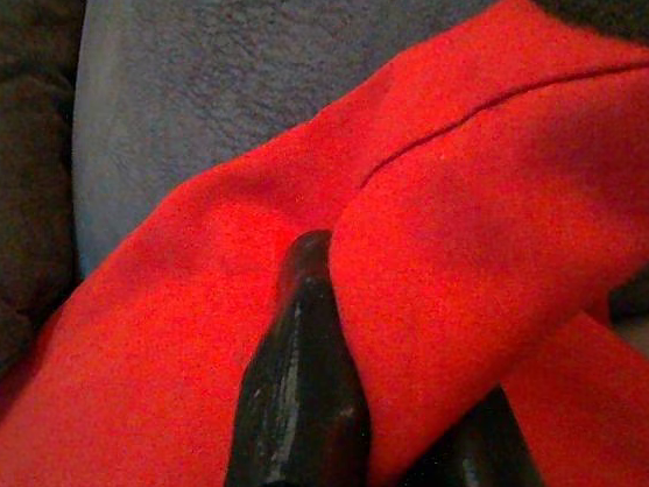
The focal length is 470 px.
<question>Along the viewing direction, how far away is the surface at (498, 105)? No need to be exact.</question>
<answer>about 6 cm</answer>
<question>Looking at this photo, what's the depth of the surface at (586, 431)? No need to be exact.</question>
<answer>about 9 cm</answer>
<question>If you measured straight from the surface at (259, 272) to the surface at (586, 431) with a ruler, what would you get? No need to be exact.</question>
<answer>about 8 cm</answer>
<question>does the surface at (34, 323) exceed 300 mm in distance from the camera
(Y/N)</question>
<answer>N</answer>
